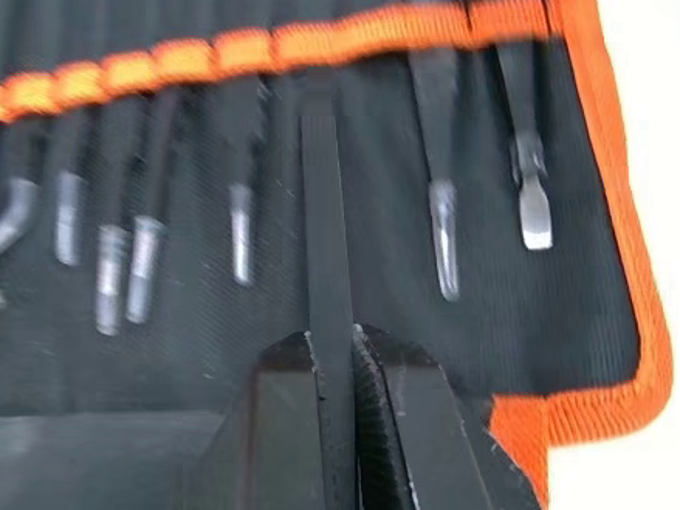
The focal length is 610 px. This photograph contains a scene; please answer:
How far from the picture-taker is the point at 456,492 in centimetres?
6.1

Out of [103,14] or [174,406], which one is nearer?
[174,406]

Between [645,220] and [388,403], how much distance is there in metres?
0.088

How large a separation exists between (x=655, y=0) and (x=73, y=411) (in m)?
0.164

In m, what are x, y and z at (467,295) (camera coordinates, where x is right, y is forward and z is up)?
(0.026, 0.130, -0.009)

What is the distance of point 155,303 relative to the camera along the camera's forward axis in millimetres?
137

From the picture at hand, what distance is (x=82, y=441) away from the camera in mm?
129

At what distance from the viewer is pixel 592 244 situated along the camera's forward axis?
5.15 inches

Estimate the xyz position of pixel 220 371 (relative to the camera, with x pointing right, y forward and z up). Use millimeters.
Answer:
(-26, 131, -26)

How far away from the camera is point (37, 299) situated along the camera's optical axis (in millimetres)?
141

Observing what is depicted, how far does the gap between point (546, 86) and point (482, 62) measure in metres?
0.015

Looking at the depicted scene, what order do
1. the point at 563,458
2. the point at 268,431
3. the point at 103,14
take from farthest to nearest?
the point at 103,14, the point at 563,458, the point at 268,431

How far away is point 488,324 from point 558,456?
0.029 metres

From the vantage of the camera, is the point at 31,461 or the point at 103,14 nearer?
the point at 31,461

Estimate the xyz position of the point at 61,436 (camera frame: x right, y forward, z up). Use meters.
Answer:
(-0.063, 0.130, -0.041)

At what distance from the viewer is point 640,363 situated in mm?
122

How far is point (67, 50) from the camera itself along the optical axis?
0.162 m

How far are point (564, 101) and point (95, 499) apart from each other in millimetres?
135

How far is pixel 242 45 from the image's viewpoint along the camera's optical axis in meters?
0.154

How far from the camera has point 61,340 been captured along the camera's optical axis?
0.449ft

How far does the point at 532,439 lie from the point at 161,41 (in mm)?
130

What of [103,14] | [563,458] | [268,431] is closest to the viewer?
[268,431]
